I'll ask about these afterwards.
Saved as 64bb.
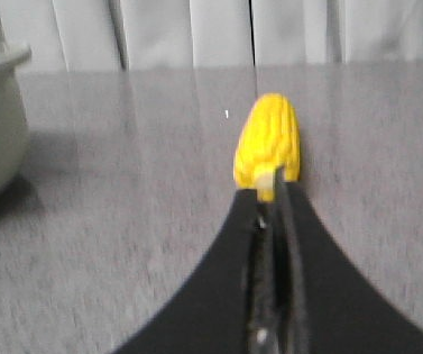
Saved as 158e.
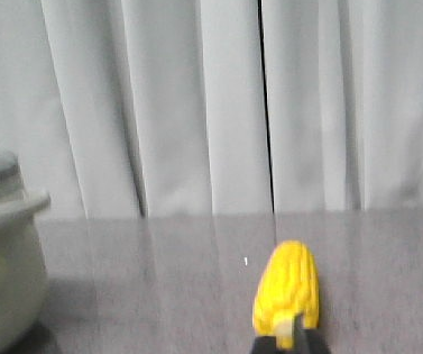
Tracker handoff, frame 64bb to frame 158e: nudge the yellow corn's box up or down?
Down.
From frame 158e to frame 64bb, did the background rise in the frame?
Yes.
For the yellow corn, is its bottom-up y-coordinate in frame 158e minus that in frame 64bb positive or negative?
Negative.
